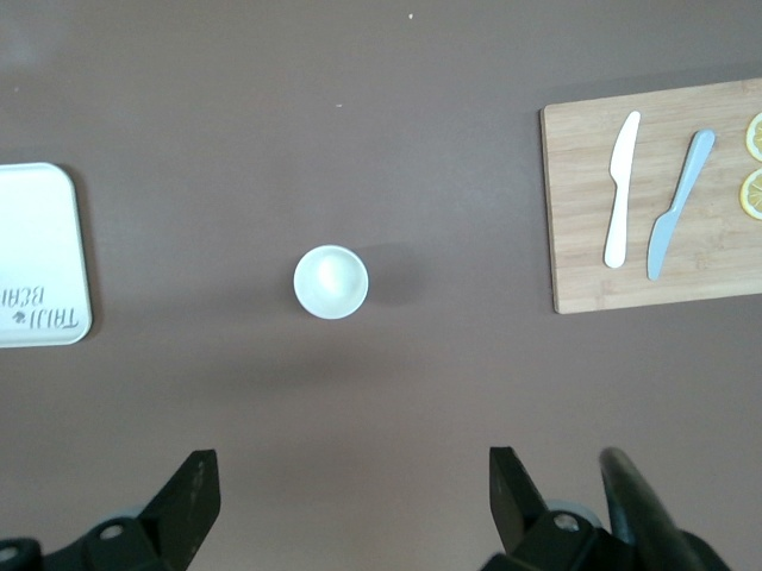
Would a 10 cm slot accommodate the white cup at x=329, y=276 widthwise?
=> yes
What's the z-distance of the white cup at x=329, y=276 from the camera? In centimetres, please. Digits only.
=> 49.0
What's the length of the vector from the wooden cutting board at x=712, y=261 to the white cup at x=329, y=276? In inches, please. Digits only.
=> 17.3
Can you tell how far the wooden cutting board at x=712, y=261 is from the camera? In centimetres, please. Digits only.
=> 52.8
